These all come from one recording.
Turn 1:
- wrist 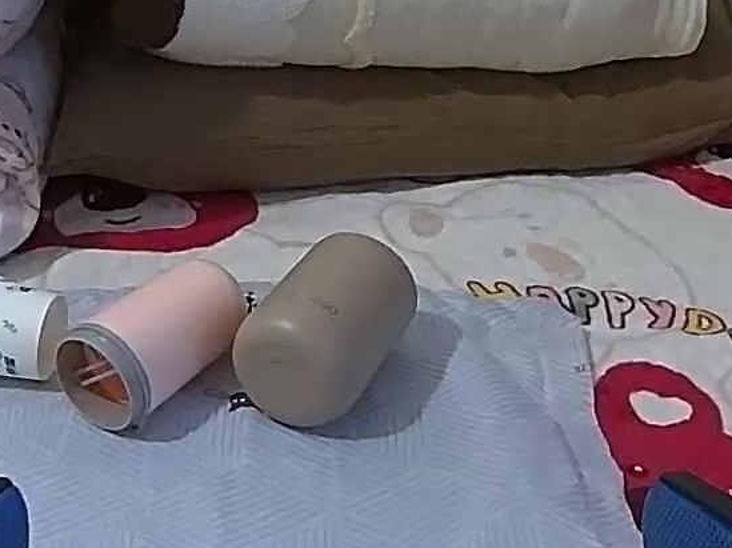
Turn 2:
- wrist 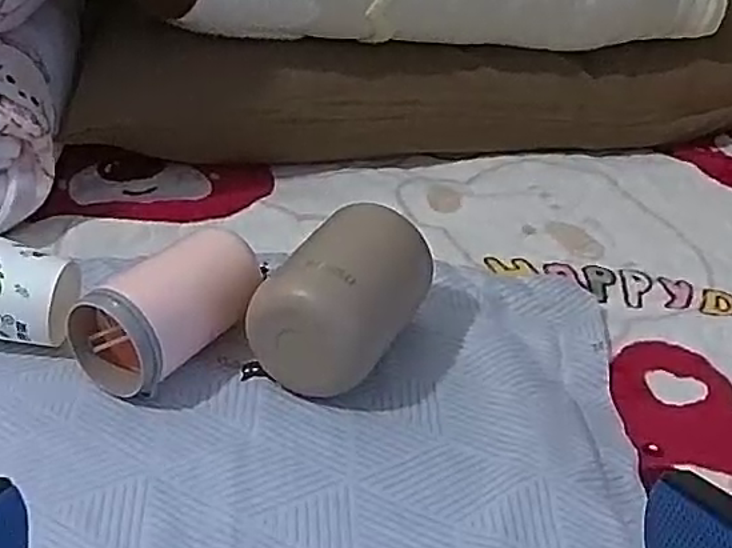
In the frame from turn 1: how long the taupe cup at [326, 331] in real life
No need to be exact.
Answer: 12 centimetres.
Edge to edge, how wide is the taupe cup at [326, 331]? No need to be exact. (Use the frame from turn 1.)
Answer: 7 centimetres.
